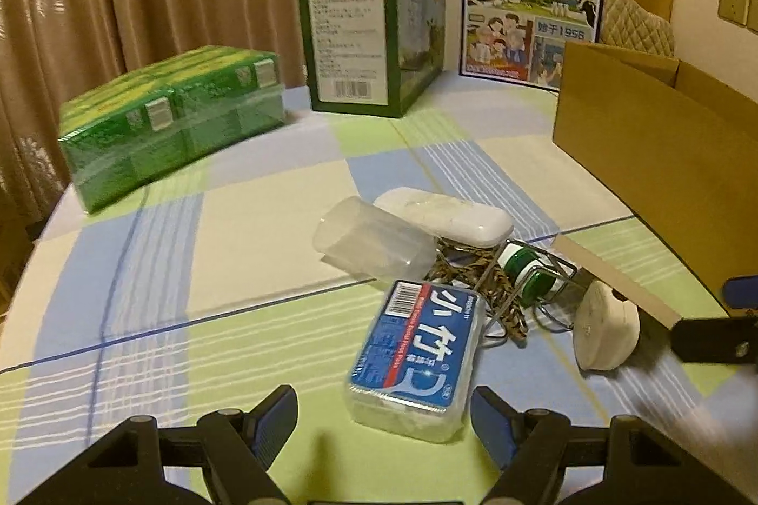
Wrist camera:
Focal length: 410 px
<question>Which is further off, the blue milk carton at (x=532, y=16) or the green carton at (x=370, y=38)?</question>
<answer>The blue milk carton.</answer>
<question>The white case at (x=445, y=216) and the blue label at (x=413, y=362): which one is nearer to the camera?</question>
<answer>The blue label.</answer>
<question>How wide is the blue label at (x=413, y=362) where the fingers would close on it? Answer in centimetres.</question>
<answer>Roughly 4.8 cm.</answer>
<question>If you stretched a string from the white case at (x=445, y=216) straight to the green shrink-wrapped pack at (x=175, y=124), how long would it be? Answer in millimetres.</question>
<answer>Roughly 306 mm.</answer>
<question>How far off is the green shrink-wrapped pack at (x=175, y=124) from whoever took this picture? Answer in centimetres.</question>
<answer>Roughly 36.0 cm.</answer>
